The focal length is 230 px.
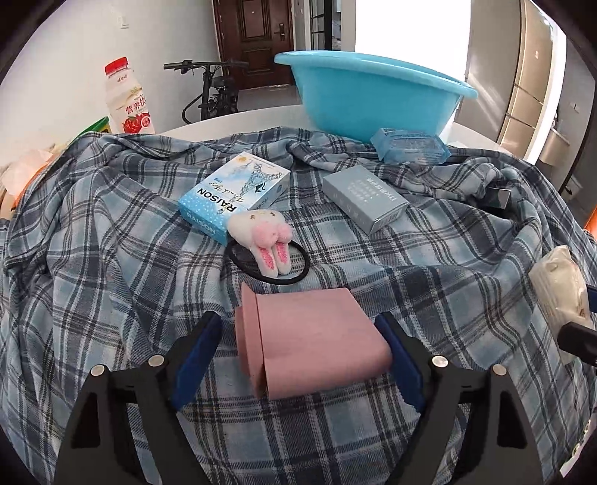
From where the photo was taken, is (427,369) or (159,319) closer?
(427,369)

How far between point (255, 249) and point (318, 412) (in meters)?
0.107

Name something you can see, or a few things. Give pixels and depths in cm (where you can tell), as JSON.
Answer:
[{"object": "blue RAISON box", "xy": [235, 194], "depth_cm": 17.5}, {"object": "bunny hair tie", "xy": [266, 246]}, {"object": "blue wipes pack", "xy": [410, 145], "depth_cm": 20.4}, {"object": "blue basin", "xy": [372, 101], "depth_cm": 20.4}, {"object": "drink bottle", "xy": [127, 101]}, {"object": "plaid shirt", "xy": [111, 261], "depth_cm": 11.5}]

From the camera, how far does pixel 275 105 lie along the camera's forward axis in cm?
256.1

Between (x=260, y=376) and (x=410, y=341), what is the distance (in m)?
0.063

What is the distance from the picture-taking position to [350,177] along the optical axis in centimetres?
19.5

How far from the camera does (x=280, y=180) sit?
193mm

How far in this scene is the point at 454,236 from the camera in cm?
17.6

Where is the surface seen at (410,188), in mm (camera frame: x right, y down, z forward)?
(117, -65, 213)

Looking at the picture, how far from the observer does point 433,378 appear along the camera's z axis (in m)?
0.062

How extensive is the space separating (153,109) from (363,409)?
159.1cm

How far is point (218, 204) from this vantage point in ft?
0.547

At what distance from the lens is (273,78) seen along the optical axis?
10.290ft

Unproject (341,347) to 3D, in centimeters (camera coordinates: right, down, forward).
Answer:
(1.8, 4.0, 8.9)

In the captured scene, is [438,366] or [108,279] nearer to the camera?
[438,366]

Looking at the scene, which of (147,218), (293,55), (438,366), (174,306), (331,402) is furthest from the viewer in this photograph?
(293,55)

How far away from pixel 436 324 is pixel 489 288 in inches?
1.81

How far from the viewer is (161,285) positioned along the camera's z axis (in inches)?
5.80
